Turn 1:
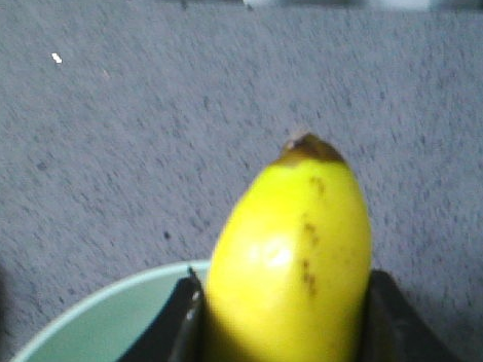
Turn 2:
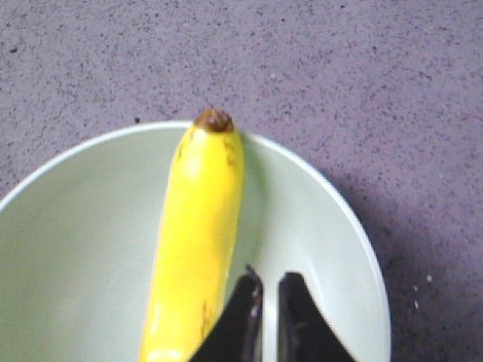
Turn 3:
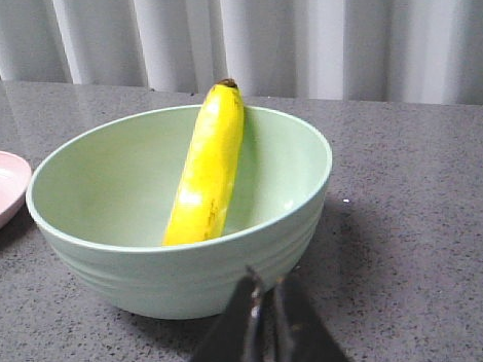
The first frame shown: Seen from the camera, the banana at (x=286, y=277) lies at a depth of 0.088 m.
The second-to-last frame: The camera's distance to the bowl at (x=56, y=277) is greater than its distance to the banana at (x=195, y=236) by 0.039 m.
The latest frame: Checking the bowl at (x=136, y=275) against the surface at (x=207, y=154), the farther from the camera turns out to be the surface at (x=207, y=154).
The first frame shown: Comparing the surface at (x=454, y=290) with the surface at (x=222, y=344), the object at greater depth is the surface at (x=454, y=290).
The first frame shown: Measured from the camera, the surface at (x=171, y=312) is 0.092 m away.
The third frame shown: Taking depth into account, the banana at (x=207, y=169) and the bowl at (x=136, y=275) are 0.123 m apart.
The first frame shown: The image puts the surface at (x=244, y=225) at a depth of 0.097 m.
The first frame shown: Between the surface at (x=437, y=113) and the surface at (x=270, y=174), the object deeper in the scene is the surface at (x=437, y=113).
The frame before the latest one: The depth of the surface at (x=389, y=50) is 0.375 m.
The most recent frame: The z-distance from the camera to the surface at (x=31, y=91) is 0.792 m.
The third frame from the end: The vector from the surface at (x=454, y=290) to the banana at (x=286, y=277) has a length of 0.230 m.
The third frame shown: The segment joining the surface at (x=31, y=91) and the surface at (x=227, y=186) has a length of 0.539 m.
